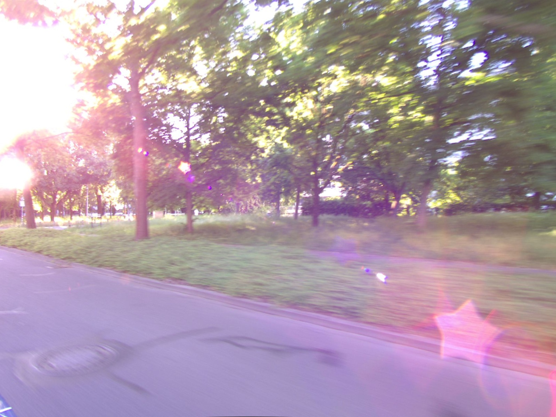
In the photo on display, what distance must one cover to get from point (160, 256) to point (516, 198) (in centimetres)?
2807

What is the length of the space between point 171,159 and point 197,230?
166 inches

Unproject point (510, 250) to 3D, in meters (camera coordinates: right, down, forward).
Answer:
(5.63, 0.98, 8.92)

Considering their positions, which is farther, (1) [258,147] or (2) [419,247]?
(1) [258,147]

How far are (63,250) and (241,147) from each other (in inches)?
415

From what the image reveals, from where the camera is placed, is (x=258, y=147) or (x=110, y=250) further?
(x=258, y=147)

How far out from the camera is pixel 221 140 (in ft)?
58.7

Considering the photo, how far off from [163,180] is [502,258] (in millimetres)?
15752

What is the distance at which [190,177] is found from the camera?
17506 mm

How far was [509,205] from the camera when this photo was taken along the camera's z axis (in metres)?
28.5

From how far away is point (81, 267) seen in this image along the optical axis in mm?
9719

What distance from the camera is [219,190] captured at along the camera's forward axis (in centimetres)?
1869

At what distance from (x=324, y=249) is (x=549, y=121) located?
645 centimetres

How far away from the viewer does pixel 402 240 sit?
1177 centimetres

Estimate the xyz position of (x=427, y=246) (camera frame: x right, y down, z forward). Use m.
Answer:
(4.36, 1.10, 10.57)

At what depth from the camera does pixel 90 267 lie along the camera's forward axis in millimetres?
9584

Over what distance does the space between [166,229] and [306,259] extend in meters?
12.9

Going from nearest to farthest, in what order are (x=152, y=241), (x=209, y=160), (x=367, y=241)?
(x=152, y=241) < (x=367, y=241) < (x=209, y=160)

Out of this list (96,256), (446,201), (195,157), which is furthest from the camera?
(446,201)

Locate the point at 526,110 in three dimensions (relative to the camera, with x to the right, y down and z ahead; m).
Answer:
(5.58, -2.15, 8.27)

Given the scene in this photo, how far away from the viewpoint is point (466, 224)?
15.9 metres

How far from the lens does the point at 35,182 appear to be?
32402 mm

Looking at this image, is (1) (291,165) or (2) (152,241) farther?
(1) (291,165)
